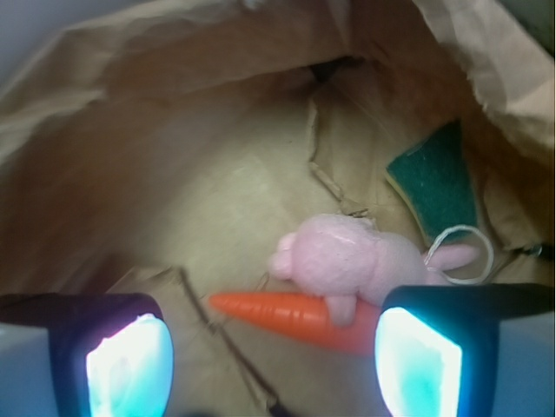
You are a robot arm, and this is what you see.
Find an orange carrot and give the pixel. Write not visible for anything that's not in the picture.
Answer:
(278,311)
Any pink bunny in view? Answer yes or no.
Answer:
Yes.
How far from the camera would you say the brown paper bag at (201,182) is? In centimetres, please. Say it as you would aloud. Write not visible for anything that's not in the picture.
Answer:
Seventeen centimetres.
what depth is point (185,333) at
In centimetres, please. Say it as you would aloud.
Answer:
Sixteen centimetres.
Camera-to-green sponge range? In centimetres, please. Say it as you would aloud. Write not visible for anything that's not in the picture.
Answer:
Fourteen centimetres.
